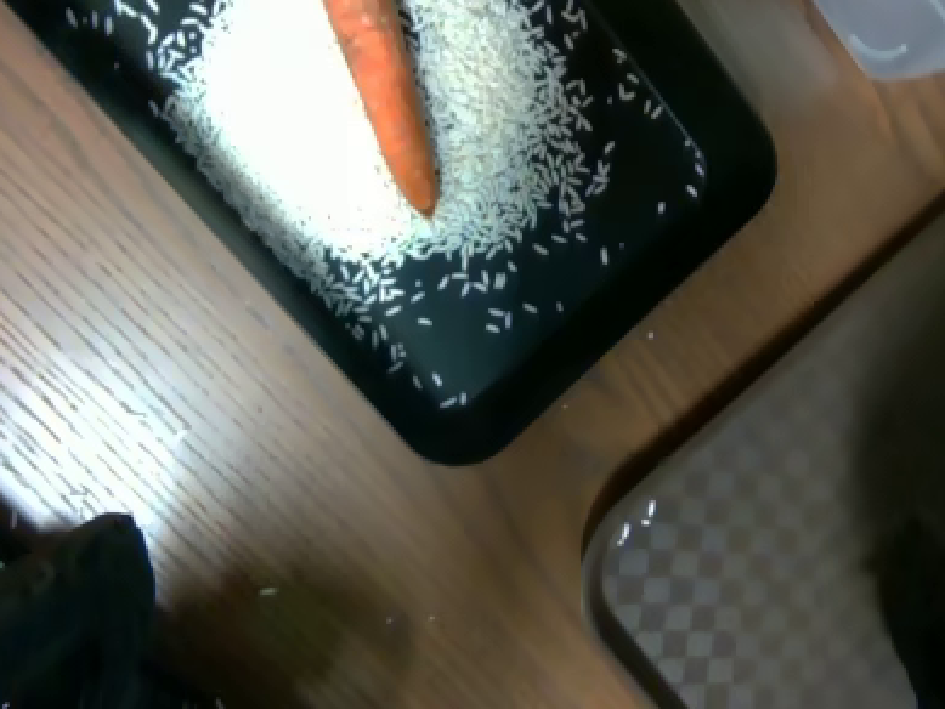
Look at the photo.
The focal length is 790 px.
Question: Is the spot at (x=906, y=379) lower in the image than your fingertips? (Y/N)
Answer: N.

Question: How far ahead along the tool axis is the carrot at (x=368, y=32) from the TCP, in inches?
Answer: Still 9.0 in.

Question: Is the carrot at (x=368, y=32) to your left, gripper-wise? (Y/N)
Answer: Y.

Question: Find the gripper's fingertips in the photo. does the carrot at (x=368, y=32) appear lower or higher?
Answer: The carrot at (x=368, y=32) is higher in the photo.

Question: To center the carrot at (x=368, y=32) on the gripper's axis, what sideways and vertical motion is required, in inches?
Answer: Go 2.0 in to the left and 1.0 in up.

